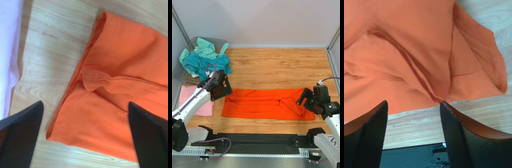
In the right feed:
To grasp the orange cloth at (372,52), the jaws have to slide left.
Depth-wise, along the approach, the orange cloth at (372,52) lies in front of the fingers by 98 millimeters.
